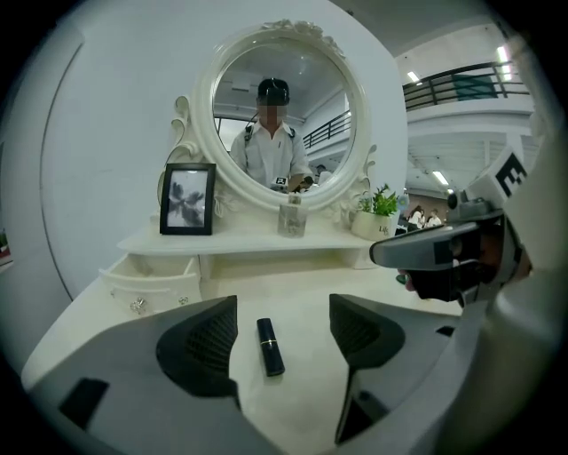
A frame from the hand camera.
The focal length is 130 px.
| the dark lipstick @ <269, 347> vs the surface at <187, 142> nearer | the dark lipstick @ <269, 347> |
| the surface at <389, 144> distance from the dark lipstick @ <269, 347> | 0.789 meters |
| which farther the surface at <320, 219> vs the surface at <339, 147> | the surface at <339, 147> |
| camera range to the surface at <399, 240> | 0.104 meters |
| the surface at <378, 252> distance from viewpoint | 0.117 meters |
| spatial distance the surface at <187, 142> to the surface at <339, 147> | 4.393 meters |
